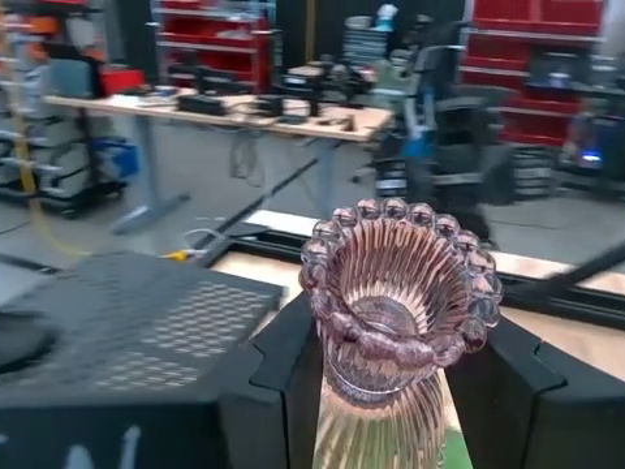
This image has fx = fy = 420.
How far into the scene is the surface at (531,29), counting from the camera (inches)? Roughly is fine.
148in
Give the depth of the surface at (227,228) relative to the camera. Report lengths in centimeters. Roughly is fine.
279cm
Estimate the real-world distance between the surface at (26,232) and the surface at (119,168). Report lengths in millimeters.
750mm
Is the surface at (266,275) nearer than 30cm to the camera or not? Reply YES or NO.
NO
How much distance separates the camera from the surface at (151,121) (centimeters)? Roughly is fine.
278cm
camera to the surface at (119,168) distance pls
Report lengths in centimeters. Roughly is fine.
315cm
